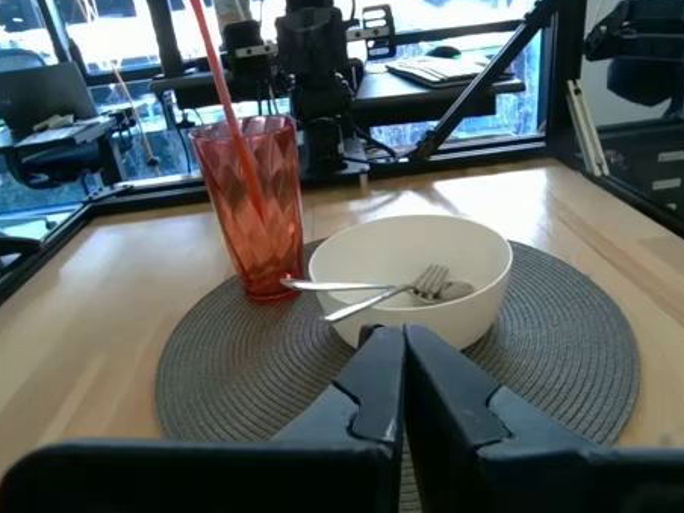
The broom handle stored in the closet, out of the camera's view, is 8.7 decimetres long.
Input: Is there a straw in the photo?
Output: Yes, there is a straw in the photo.
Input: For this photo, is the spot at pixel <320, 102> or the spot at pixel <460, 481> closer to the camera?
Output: The spot at pixel <460, 481>
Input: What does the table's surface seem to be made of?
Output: The table's surface seems to be made of light-coloured wood.
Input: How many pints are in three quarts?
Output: There are six pints in three quarts.
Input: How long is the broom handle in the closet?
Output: The broom handle is 8.7 decimetres long.
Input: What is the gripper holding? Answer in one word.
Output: Nothing
